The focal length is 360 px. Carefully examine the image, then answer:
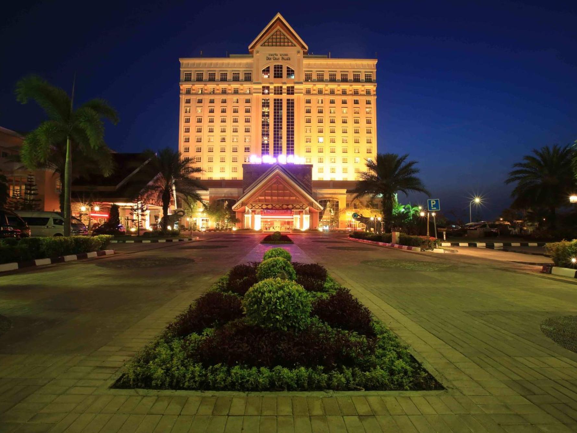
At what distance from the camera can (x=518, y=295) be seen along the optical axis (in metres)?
8.58

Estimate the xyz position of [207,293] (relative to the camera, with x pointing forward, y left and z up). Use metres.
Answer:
(6.33, 1.44, -1.38)

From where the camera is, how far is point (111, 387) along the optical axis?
3.42m

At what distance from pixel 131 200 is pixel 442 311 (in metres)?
39.2

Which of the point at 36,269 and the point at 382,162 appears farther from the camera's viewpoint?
the point at 382,162

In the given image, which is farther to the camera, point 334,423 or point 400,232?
point 400,232

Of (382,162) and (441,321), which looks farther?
(382,162)

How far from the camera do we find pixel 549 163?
3460 cm

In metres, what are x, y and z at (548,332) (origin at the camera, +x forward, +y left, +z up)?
(5.53, -3.92, -1.75)

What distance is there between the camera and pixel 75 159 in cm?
3406

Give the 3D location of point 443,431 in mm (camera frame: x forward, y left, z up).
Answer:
(2820, -1203, -1673)

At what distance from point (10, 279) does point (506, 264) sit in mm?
17979

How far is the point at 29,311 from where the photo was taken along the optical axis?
21.0ft

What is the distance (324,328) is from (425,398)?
1641mm

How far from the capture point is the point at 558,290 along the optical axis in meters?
9.35

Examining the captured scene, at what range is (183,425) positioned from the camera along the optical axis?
280cm

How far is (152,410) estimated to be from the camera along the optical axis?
303 centimetres

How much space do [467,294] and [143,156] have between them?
41.1 metres

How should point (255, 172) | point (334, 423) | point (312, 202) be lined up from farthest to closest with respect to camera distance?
point (255, 172), point (312, 202), point (334, 423)

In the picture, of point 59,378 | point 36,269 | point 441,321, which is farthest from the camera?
point 36,269

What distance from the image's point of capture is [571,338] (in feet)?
17.2

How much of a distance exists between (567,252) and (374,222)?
28530mm

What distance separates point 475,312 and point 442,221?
1700 inches
